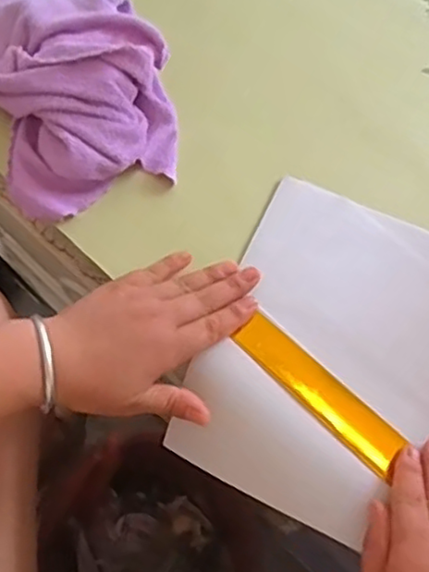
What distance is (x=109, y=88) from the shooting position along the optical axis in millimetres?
506

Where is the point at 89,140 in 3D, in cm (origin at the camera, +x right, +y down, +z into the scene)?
(-9.9, -11.3, 50.4)

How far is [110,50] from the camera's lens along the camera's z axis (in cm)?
50.7

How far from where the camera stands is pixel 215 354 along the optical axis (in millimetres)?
459

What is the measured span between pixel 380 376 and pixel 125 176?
0.820 ft

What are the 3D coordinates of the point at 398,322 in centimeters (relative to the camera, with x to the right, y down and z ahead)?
(13.4, 2.8, 48.9)

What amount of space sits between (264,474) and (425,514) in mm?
102

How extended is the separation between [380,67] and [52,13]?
289mm

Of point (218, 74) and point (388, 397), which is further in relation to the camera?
point (218, 74)

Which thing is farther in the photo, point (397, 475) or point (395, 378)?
point (395, 378)

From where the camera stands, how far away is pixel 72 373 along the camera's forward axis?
0.412m

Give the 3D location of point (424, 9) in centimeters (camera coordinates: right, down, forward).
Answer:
(19.0, -25.2, 62.9)

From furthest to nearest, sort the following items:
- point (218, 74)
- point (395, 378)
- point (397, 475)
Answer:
1. point (218, 74)
2. point (395, 378)
3. point (397, 475)

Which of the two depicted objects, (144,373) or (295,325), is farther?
(295,325)

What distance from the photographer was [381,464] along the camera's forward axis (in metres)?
0.436

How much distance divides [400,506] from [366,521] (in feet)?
0.088

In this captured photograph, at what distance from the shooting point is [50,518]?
0.625 m

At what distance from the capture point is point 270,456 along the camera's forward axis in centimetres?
44.0

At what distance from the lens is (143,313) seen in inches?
17.30

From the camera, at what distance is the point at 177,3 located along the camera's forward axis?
61.1cm

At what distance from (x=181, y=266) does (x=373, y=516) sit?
0.216 metres

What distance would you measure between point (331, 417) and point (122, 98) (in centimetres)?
29.1

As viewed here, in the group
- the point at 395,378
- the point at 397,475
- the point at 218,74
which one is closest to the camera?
the point at 397,475
